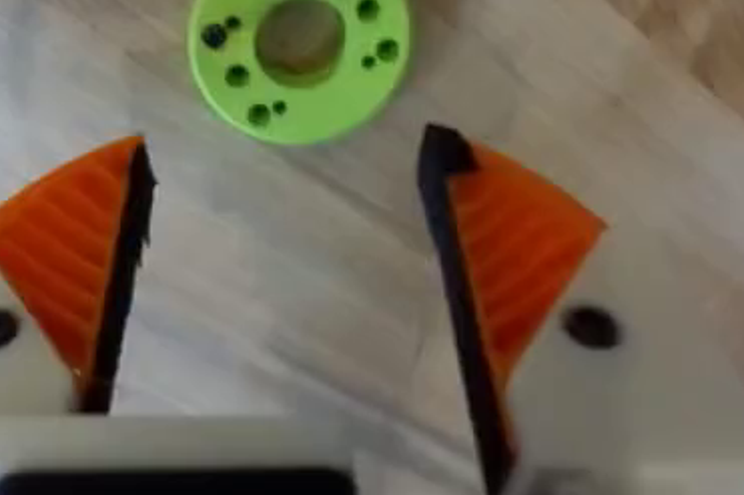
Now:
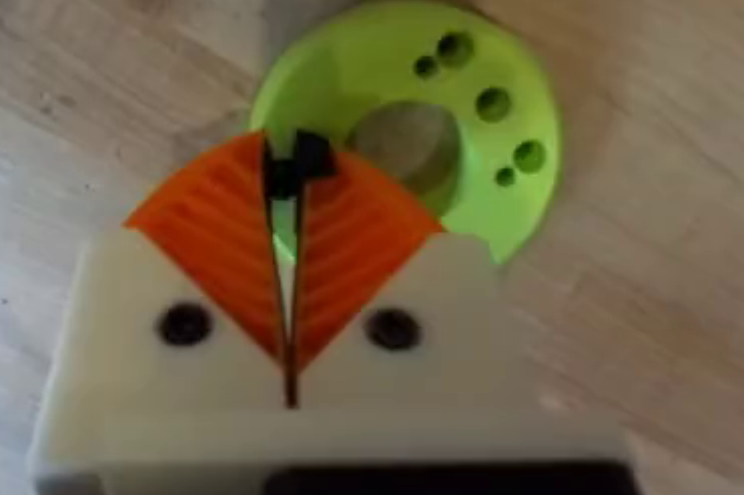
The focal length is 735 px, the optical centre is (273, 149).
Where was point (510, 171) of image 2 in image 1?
[372, 59]
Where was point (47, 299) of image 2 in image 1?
[28, 131]
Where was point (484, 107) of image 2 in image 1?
[362, 10]
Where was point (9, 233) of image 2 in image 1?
[4, 76]
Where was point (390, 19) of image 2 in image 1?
out of view
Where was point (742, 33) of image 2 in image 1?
out of view
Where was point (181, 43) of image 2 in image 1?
out of view
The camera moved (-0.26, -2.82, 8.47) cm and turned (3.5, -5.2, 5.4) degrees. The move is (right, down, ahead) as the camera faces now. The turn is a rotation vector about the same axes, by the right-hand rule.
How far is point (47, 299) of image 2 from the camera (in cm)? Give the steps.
Match in image 1: (28, 131)
Lens distortion: small
Corrected for the turn = (28, 131) rotated by (-3.5, 5.2, -5.4) degrees = (101, 195)
Parallax in y = 195 - 299 = -104 px
Pixels from centre = 195 - 149 = 46 px
Depth = (focal length · move down - pixels from centre · move ahead) / parallax = (735 · (-2.82) - 46 · 8.47) / (-104) = (-2072.7 - 389.62) / (-104) = -2462.32 / (-104) = 23.7 cm
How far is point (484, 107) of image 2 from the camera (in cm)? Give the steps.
Match in image 1: (362, 10)
Lens distortion: small
Corrected for the turn = (362, 10) rotated by (-3.5, 5.2, -5.4) degrees = (418, 43)
Parallax in x = 418 - 484 = -66 px
Pixels from centre = 418 - 273 = 145 px
Depth = (focal length · move right - pixels from centre · move ahead) / parallax = (735 · (-0.26) - 145 · 8.47) / (-66) = (-191.1 - 1228.15) / (-66) = -1419.25 / (-66) = 21.5 cm
